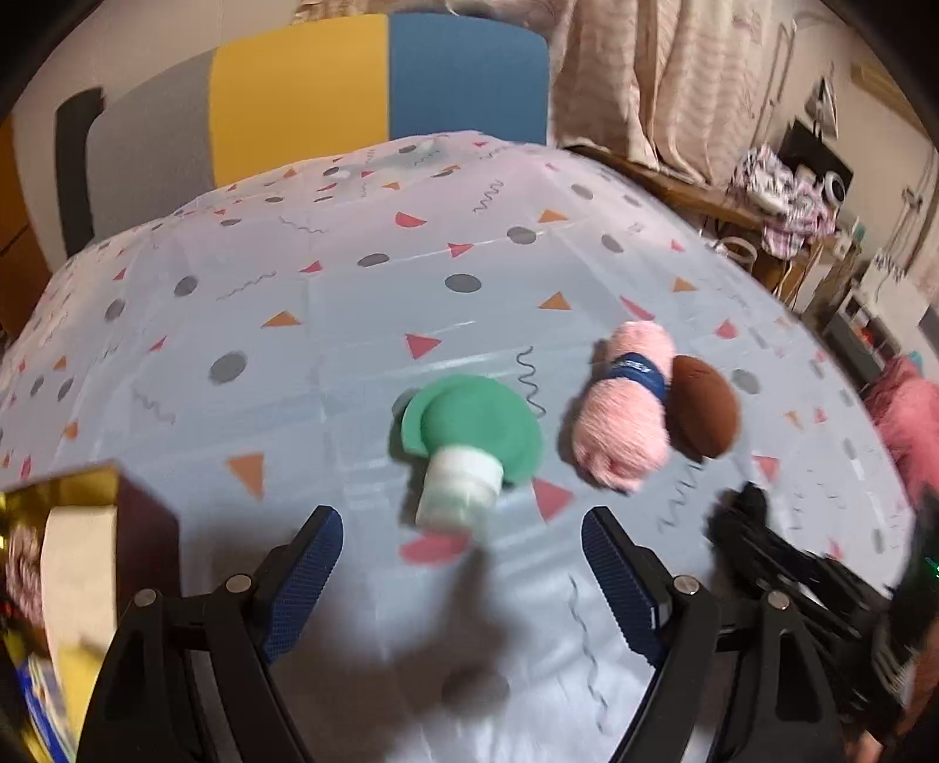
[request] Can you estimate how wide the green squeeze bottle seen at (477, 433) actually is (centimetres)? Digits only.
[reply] 7.1
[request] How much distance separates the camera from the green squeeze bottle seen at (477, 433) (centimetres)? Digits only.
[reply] 17.1
